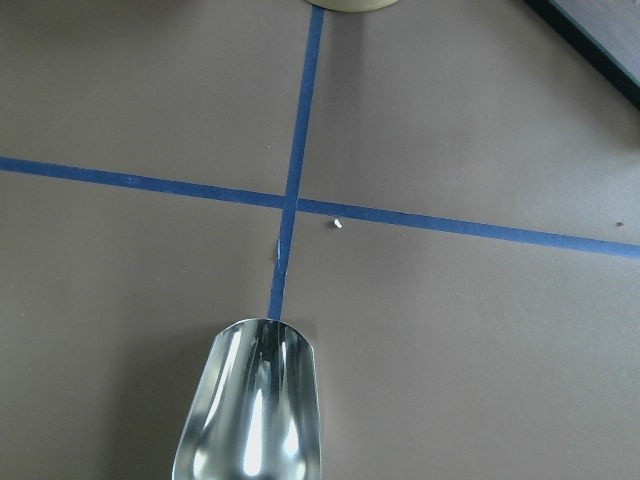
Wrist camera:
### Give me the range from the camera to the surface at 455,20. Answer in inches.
approx. 14.5 in

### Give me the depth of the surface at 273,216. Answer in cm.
approx. 35.4 cm

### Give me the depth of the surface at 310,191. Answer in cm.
approx. 35.6 cm

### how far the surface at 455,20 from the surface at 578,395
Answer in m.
approx. 0.309 m

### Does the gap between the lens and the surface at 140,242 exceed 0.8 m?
no

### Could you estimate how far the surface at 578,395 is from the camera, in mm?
approx. 353 mm

